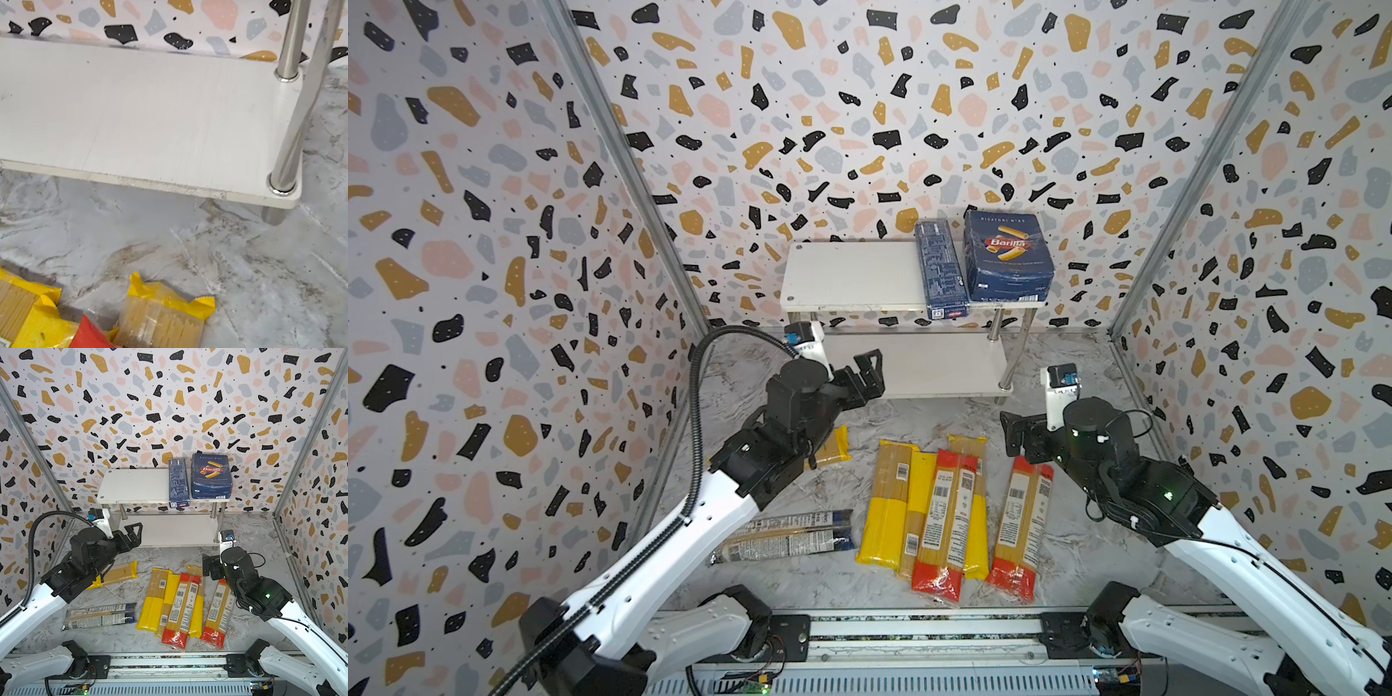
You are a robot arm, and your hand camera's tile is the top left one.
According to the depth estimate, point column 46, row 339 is 0.361 meters from the camera.
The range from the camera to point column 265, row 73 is 0.490 meters.
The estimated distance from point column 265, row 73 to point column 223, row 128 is 0.104 meters.
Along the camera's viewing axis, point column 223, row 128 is 0.443 meters out.
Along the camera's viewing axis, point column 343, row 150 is 0.497 meters out.
